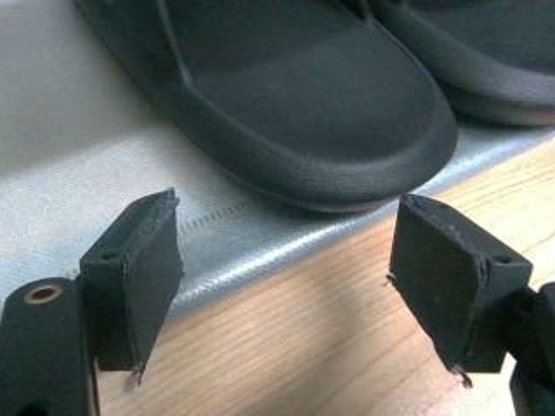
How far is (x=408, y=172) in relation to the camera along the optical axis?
112 mm

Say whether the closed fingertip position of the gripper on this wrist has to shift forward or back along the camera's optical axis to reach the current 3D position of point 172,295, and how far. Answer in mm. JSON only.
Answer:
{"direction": "back", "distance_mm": 18}

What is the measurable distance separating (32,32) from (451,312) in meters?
0.240

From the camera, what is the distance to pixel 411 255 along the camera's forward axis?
0.092m

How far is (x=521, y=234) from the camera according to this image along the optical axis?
141mm

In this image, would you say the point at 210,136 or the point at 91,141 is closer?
the point at 210,136

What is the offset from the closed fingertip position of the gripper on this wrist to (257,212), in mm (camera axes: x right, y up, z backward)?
(-9, 5, -20)

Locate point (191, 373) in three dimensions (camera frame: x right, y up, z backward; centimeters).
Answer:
(-2.4, -4.6, -10.3)

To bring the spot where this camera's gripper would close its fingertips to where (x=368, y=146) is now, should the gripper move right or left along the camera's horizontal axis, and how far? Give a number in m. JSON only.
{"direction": "right", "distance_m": 0.025}

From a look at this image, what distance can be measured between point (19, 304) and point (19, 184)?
95 mm

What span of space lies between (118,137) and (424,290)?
0.128m

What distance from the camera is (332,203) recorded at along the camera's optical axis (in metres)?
0.110

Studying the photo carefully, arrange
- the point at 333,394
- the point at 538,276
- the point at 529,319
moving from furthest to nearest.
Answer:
the point at 538,276 > the point at 333,394 > the point at 529,319

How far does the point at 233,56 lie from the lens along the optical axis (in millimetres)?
137

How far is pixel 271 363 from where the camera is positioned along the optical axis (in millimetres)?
107

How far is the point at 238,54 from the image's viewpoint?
0.451ft

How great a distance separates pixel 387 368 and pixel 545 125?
0.123 metres

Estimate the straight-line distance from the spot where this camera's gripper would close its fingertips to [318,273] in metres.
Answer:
0.022

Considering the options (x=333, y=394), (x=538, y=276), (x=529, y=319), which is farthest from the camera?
(x=538, y=276)

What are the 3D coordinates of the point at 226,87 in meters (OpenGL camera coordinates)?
(-0.017, 0.041, -0.126)

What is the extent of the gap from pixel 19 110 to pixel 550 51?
0.222m

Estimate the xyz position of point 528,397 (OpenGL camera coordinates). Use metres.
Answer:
(0.044, -0.033, -0.069)

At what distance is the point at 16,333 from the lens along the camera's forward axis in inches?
2.14

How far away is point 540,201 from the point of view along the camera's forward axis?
0.151m

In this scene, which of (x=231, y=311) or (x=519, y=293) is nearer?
(x=519, y=293)

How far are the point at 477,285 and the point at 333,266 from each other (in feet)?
0.192

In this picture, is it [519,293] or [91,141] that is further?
[91,141]
